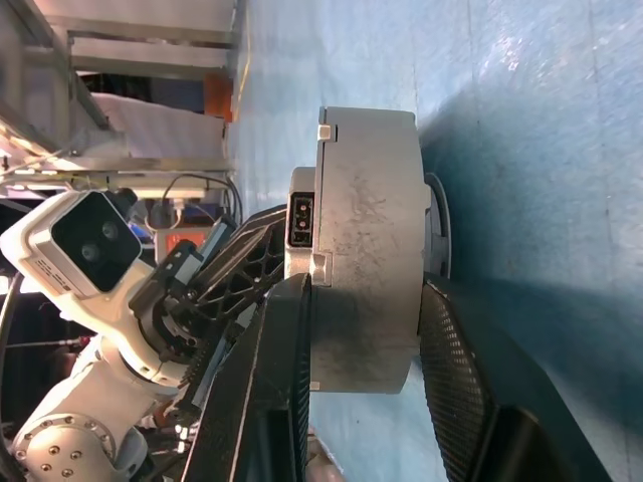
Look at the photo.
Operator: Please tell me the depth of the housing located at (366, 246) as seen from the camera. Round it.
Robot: About 9 cm.
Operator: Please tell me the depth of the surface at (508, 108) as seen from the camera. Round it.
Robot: About 11 cm.
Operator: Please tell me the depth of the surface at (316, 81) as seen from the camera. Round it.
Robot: About 28 cm.
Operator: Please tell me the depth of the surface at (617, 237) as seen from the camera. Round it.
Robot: About 8 cm.
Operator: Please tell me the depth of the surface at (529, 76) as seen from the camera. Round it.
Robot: About 10 cm.
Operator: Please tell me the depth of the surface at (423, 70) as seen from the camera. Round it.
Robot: About 15 cm.
